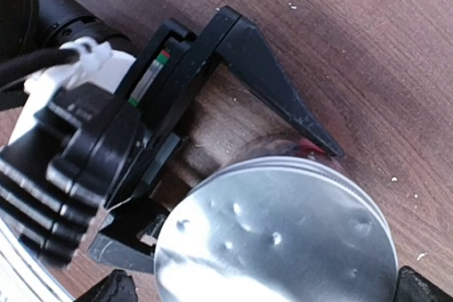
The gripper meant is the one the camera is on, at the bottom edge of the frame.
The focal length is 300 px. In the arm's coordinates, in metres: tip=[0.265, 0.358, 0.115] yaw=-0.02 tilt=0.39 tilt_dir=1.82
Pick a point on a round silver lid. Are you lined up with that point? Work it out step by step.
Round silver lid: at (275, 253)
Where the gripper would land: (261, 290)
Offset right in the picture ≈ 0.005 m
Offset up in the picture ≈ 0.015 m
Picture right, in the arm's axes = (cos(yaw), sin(yaw)) = (cos(-0.02), sin(-0.02)) = (1.000, -0.020)
Picture up, in the arm's axes = (-sin(yaw), cos(yaw)) = (0.020, 1.000)
Move = offset right × picture right + offset up × picture up = 0.005 × (1.000, -0.020) + 0.015 × (0.020, 1.000) = (0.005, 0.015) m
New position = tip + move = (0.265, 0.358) + (0.005, 0.015) = (0.270, 0.373) m
Length of the move = √(0.005² + 0.015²) = 0.016 m
Lined up (within 0.02 m)? 0.016 < 0.02, so yes
